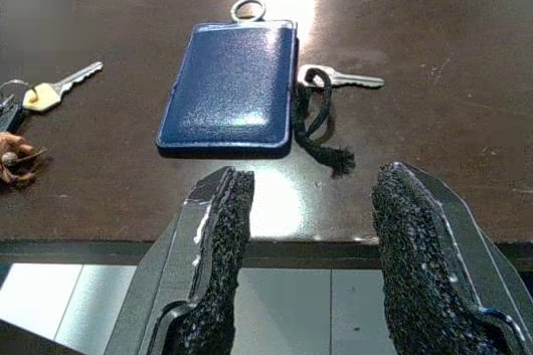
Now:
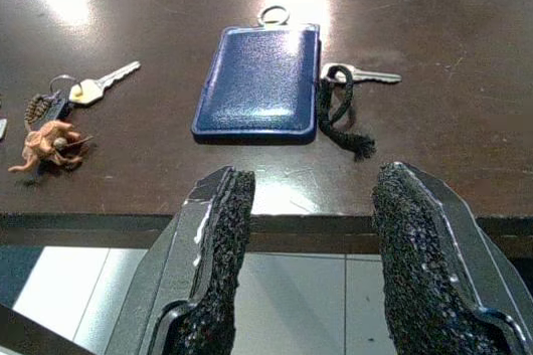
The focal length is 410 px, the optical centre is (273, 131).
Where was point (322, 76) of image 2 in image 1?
[298, 81]
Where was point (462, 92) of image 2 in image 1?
[448, 98]
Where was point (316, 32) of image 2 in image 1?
[293, 30]
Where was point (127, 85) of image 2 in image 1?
[86, 90]
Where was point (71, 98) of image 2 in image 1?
[25, 104]
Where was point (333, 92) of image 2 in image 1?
[310, 98]
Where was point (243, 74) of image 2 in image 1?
[214, 78]
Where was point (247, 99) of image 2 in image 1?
[218, 106]
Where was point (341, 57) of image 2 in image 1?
[320, 59]
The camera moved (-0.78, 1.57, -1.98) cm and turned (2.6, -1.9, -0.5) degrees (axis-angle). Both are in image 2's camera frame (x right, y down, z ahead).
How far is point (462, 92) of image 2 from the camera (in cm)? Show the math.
In image 1: (448, 98)
Lens distortion: small
Corrected for the turn = (448, 98) rotated by (-2.6, 1.9, 0.5) degrees = (464, 118)
Disparity in y = 118 - 92 = 26 px
Pixels from centre = 118 - 131 = -13 px
Depth = (focal length * move down - pixels from centre * move ahead) / disparity = (410 * 1.57 - (-13) * (-1.98)) / 26 = (643.7 - 25.74) / 26 = 617.96 / 26 = 23.8 cm
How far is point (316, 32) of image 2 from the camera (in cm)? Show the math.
In image 1: (293, 30)
Lens distortion: small
Corrected for the turn = (293, 30) rotated by (-2.6, 1.9, 0.5) degrees = (307, 50)
Disparity in y = 50 - 32 = 18 px
Pixels from centre = 50 - 131 = -81 px
Depth = (focal length * move down - pixels from centre * move ahead) / disparity = (410 * 1.57 - (-81) * (-1.98)) / 18 = (643.7 - 160.38) / 18 = 483.32 / 18 = 26.9 cm
